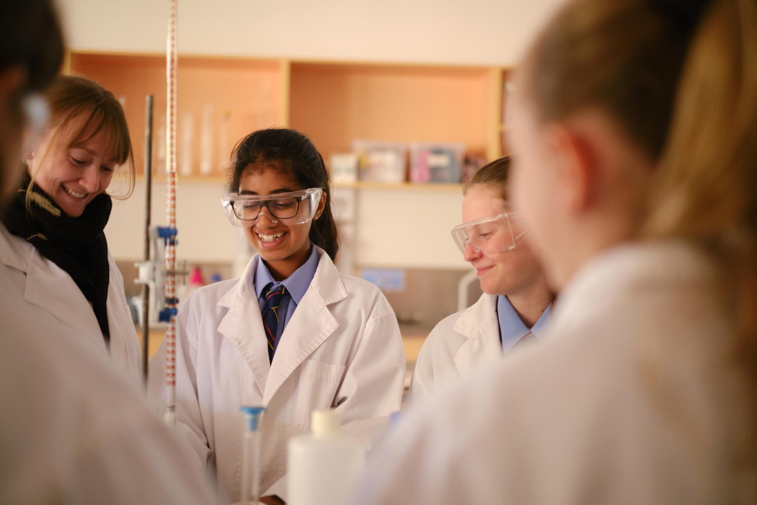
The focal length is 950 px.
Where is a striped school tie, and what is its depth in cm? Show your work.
Position in the image: (272, 315)
Endpoints: (269, 361), (273, 282)
Size in pixels = √((273 - 269)² + (361 - 282)²) = 79 px
Physical size ≈ 13.5 cm
Depth = focal length × physical size / size in pixels = 950 × 13.5 / 79 = 162.3 cm
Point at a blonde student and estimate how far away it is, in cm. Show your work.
Position in the image: (498, 281)
Endpoints: (464, 375), (509, 159)
Size in pixels = √((509 - 464)² + (375 - 159)²) = 221 px
Physical size ≈ 36.4 cm
Depth = focal length × physical size / size in pixels = 950 × 36.4 / 221 = 156.5 cm
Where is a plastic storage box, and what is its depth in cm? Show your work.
Position in the image: (381, 160)
Endpoints: (352, 149), (407, 169)
Size in pixels = √((407 - 352)² + (169 - 149)²) = 59 px
Physical size ≈ 16.8 cm
Depth = focal length × physical size / size in pixels = 950 × 16.8 / 59 = 270.5 cm
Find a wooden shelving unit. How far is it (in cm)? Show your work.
Position in the image: (308, 102)
Endpoints: (66, 69), (502, 111)
Size in pixels = √((502 - 66)² + (111 - 69)²) = 438 px
Physical size ≈ 129.1 cm
Depth = focal length × physical size / size in pixels = 950 × 129.1 / 438 = 280.0 cm
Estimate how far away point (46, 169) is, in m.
1.514
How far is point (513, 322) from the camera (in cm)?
157.2
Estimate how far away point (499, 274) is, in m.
1.540
